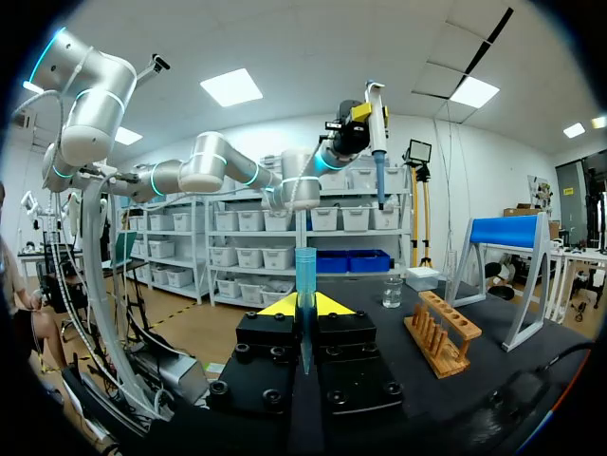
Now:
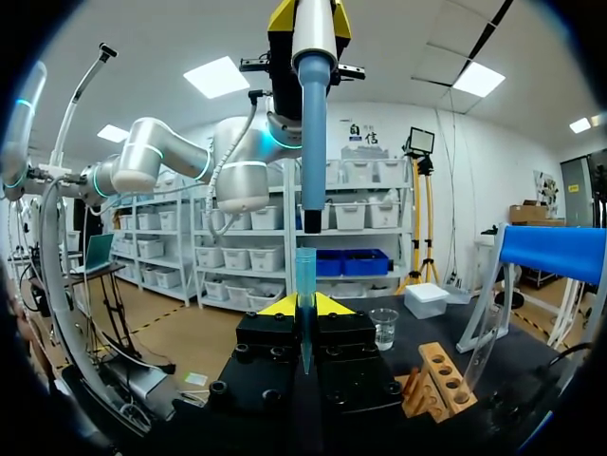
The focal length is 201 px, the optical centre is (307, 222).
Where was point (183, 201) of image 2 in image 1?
[197, 204]
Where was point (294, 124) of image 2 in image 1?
[342, 157]
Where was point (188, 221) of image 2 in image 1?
[202, 223]
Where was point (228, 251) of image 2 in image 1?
[242, 250]
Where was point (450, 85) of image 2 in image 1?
[448, 98]
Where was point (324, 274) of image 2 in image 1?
[332, 271]
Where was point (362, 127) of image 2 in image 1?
hidden
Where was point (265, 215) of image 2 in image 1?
[277, 217]
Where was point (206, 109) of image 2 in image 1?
[218, 116]
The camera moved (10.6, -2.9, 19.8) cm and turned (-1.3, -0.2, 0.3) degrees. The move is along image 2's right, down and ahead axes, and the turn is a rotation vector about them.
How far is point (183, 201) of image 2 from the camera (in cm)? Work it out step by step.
Same point in image 1: (197, 204)
Lens distortion: too large to triangulate
Depth by eye ≈ 224.9 cm
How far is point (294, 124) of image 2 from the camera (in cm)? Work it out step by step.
Same point in image 1: (342, 157)
Lens distortion: too large to triangulate
Depth by eye ≈ 26.8 cm
